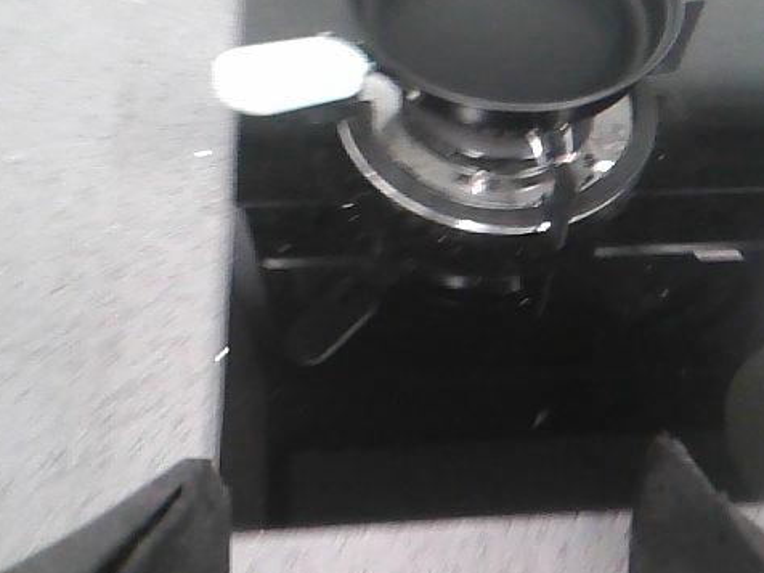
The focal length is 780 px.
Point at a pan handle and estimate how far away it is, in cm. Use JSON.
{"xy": [270, 77], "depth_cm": 30.4}
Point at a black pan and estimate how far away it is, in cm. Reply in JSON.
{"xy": [491, 56], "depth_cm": 37.9}
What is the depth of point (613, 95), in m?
0.355
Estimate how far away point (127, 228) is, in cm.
40.5
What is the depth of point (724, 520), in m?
0.095
